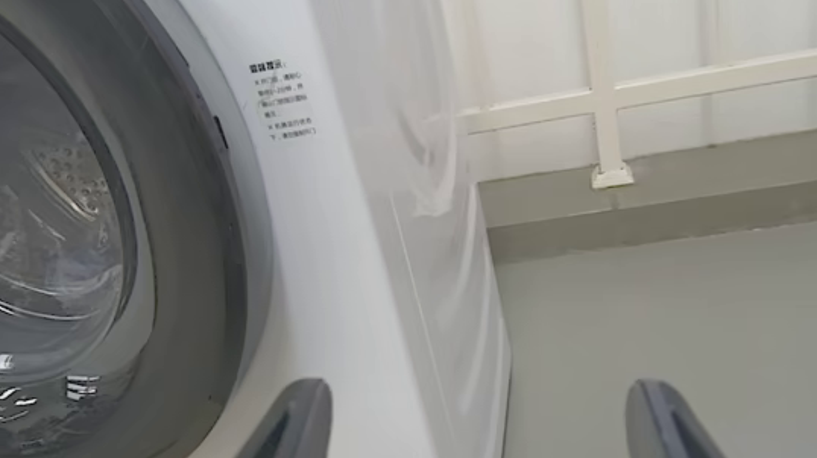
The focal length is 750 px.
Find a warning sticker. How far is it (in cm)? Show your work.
Location: (277, 82)
Edge pixels: (272, 59), (292, 139)
Span in pixels = sqrt((292 - 272)**2 + (139 - 59)**2) = 82 px
Real span ~ 4.6 cm
Distance from the camera = focal length * real span / span in pixels = 750 * 4.6 / 82 = 42.1 cm
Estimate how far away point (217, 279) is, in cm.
43.9
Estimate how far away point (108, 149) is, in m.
0.434
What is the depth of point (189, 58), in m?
0.404
